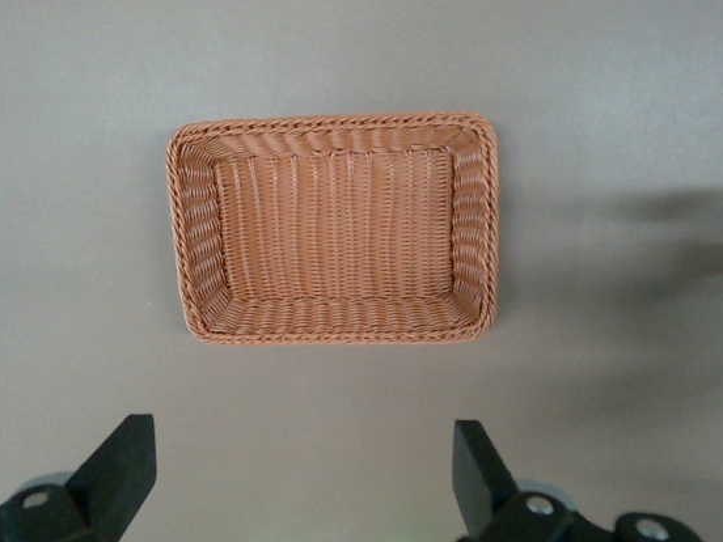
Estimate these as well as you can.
How far from the camera would you say the brown basket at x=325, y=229 is?
0.598 meters
In its own camera frame, must the tool tip rise or drop to point straight at the brown basket?
up
